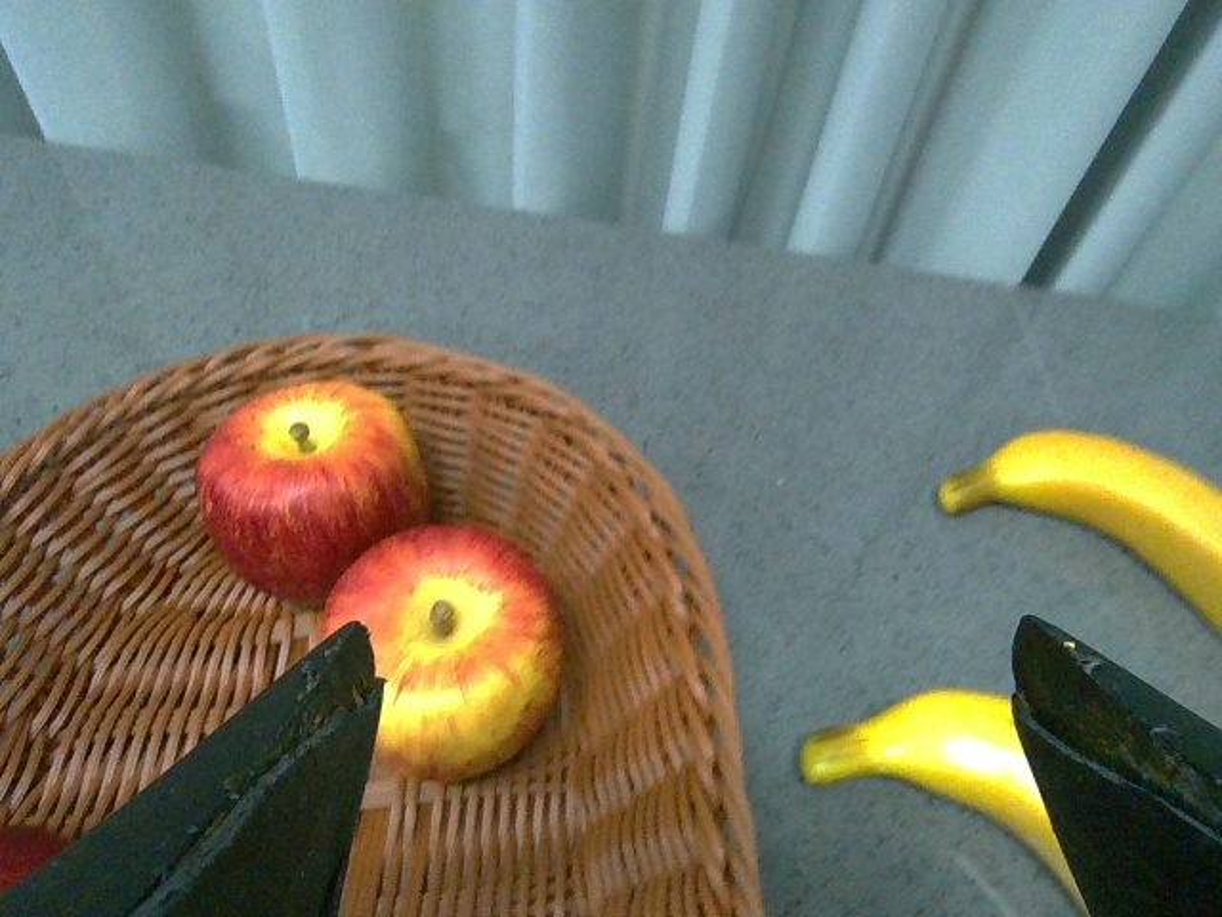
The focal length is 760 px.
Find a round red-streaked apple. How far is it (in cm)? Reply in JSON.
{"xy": [455, 606], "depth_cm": 21.1}
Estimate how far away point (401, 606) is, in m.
0.210
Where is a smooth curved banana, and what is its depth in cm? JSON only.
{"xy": [948, 740], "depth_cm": 25.0}
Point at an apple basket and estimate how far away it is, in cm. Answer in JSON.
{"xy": [134, 639], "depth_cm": 26.0}
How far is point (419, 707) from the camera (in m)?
0.196
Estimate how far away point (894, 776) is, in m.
0.267
